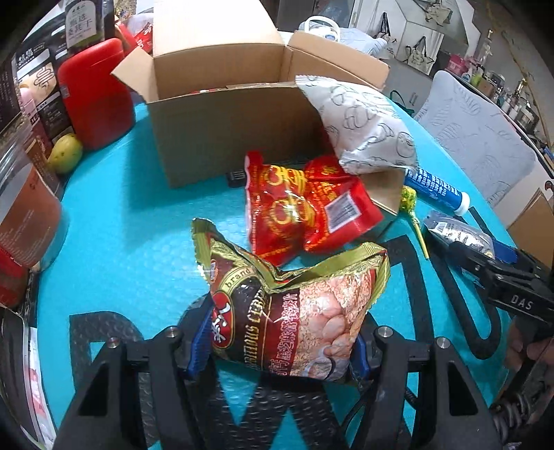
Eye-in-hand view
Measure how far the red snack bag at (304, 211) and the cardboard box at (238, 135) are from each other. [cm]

8.5 cm.

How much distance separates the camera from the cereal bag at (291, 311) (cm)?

7.1 cm.

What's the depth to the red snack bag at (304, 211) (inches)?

5.3 in.

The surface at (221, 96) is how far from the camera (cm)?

12.0 cm.

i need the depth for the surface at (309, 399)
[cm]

9.8 cm.

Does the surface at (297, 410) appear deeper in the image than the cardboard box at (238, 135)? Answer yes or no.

No.

